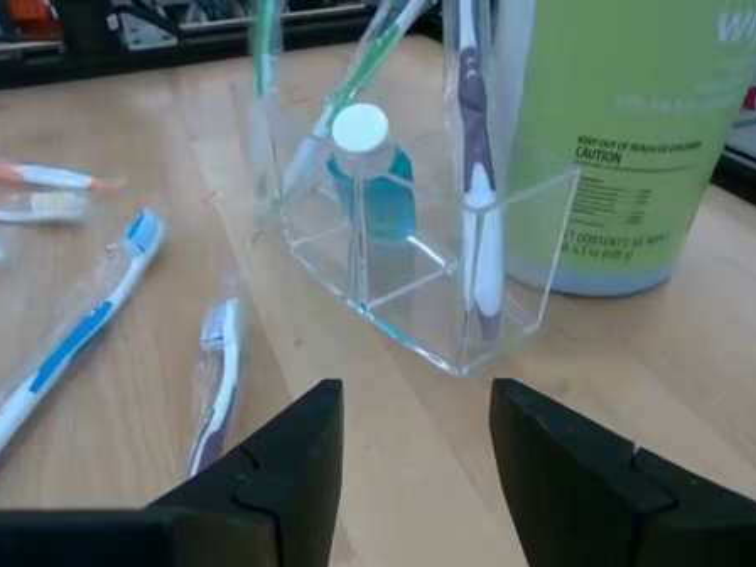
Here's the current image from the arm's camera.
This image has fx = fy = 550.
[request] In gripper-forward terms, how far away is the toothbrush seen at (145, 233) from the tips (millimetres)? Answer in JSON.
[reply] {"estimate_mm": 188}
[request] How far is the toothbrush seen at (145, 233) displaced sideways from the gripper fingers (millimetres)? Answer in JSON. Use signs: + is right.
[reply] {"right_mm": -125}
